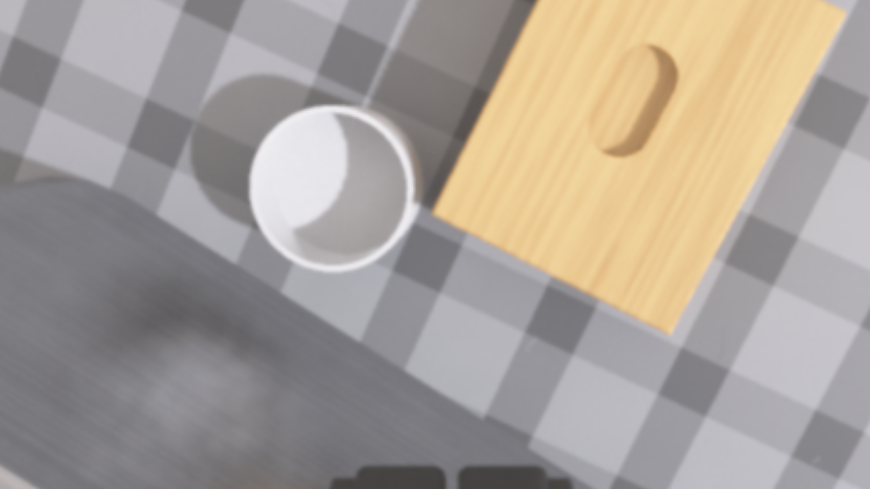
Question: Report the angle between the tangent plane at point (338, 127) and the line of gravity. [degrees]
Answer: 90

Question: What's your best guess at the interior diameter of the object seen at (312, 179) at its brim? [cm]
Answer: 3.0

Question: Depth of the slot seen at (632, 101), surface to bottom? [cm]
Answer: 0.4

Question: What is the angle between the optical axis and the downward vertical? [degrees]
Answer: 9

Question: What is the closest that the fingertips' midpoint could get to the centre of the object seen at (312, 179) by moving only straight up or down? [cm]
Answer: 4.3

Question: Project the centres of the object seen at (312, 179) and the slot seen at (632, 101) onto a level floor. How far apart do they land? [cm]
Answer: 6.0

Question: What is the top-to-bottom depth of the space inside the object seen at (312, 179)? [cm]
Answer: 1.6

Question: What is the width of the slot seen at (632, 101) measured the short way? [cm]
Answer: 1.2

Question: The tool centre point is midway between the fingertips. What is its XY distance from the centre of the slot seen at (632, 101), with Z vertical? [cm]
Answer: 4.7

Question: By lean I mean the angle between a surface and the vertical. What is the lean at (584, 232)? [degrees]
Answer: 90

